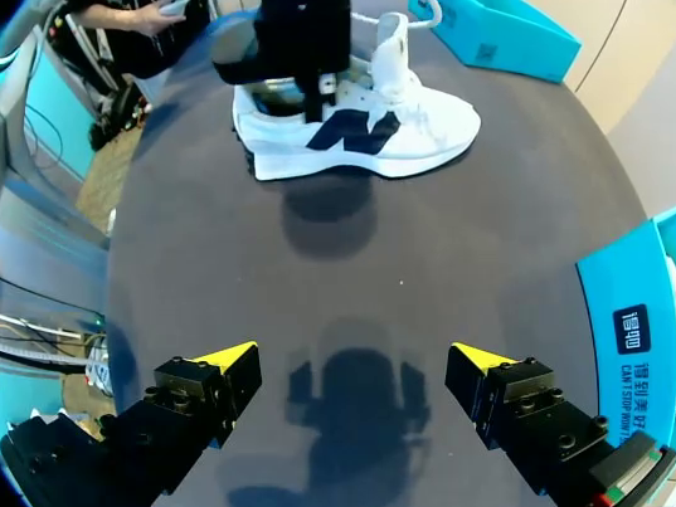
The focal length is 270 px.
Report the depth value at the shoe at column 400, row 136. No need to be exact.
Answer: 258mm
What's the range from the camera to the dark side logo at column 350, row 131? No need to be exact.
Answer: 251mm
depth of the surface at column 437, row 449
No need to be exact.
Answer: 195mm
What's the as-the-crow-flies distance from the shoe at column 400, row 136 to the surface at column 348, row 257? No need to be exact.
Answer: 141mm
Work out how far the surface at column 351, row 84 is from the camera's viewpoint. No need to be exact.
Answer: 223mm
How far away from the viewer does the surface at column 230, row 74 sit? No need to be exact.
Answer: 162mm
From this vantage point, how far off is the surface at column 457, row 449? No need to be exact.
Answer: 192mm
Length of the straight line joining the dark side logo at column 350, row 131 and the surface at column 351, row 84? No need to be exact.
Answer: 50mm
